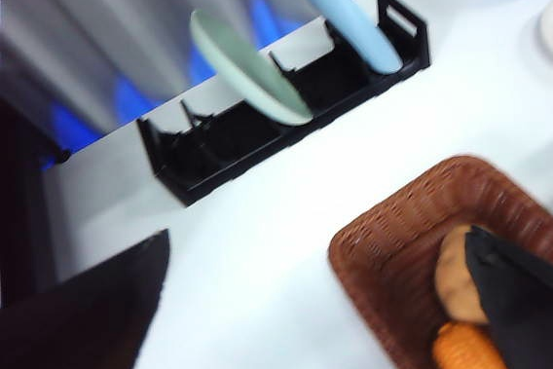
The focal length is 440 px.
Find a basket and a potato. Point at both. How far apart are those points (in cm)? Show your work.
Basket: pixel (380, 249), depth: about 47.6 cm
Potato: pixel (456, 275), depth: about 39.6 cm
Difference across the image: about 5.7 cm
Depth difference = 47.6 - 39.6 = 8.0 cm
Distance = sqrt(difference across the image^2 + depth difference^2) = sqrt(5.7^2 + 8.0^2) = 9.8 cm
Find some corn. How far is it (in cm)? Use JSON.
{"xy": [472, 356], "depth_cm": 36.1}
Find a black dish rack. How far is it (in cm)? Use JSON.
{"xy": [281, 129], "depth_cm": 60.6}
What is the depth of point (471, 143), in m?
0.556
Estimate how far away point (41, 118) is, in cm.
68.5
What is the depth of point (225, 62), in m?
0.486
